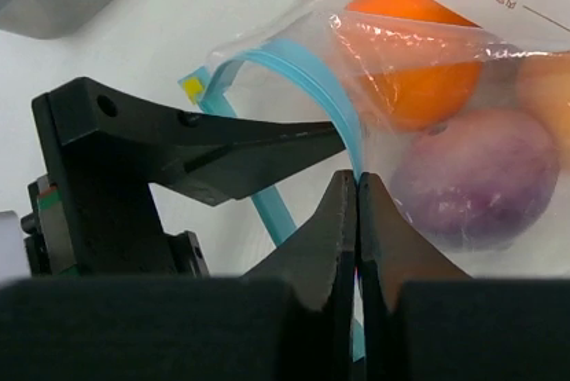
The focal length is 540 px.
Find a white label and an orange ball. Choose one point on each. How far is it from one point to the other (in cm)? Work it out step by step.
White label: at (545, 0), depth ≈ 20.0 cm
Orange ball: at (411, 96), depth ≈ 22.5 cm
Gap across the image ≈ 5.9 cm
Depth gap = 22.5 - 20.0 = 2.5 cm
Distance = √(gap across the image² + depth gap²) = √(5.9² + 2.5²) = 6.4 cm
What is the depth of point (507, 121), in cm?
22.6
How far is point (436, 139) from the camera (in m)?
0.23
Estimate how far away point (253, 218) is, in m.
0.32
